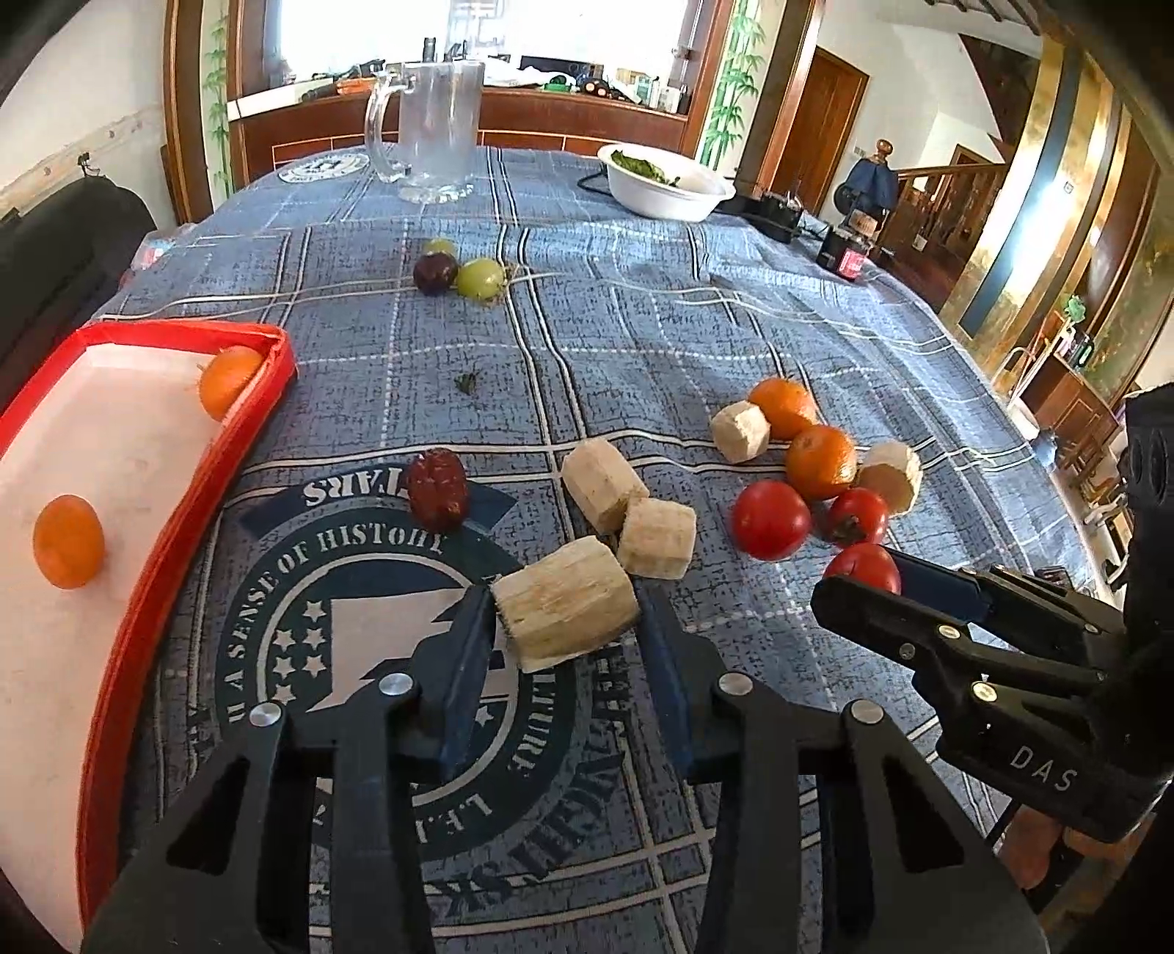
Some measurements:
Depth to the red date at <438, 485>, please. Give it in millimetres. 151 millimetres
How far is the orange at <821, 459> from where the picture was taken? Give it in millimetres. 177 millimetres
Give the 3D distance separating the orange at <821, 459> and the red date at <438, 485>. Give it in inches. 6.3 inches
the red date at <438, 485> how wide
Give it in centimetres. 2.1 centimetres
